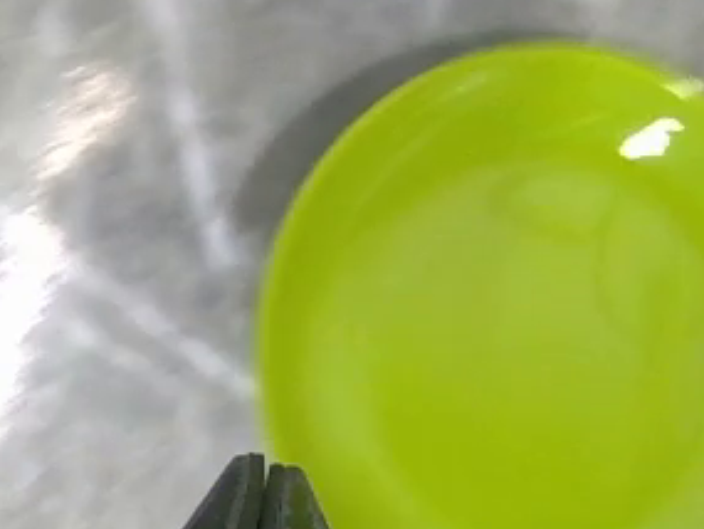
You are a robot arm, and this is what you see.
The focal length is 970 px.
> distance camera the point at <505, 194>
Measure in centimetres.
24.9
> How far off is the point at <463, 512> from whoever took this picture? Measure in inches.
10.2
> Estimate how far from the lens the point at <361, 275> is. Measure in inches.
9.7
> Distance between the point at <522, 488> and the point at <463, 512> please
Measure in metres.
0.018
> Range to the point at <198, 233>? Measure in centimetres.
24.5
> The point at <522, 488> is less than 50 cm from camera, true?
Yes.
